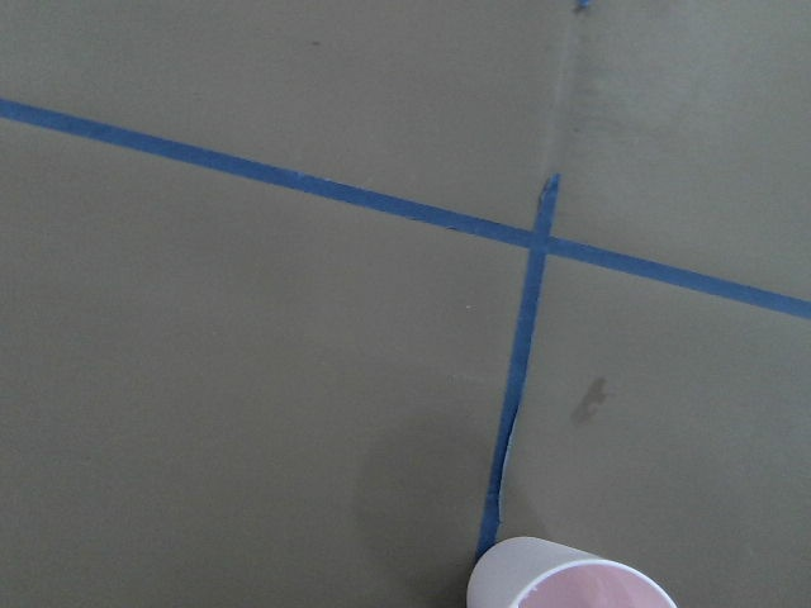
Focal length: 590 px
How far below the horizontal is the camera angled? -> 79 degrees
